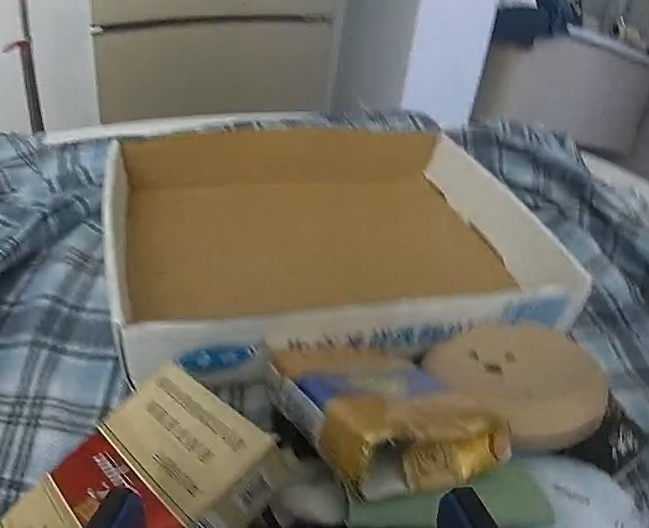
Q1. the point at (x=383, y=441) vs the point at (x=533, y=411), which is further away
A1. the point at (x=533, y=411)

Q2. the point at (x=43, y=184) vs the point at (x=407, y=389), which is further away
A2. the point at (x=43, y=184)

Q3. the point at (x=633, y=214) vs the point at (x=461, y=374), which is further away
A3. the point at (x=633, y=214)

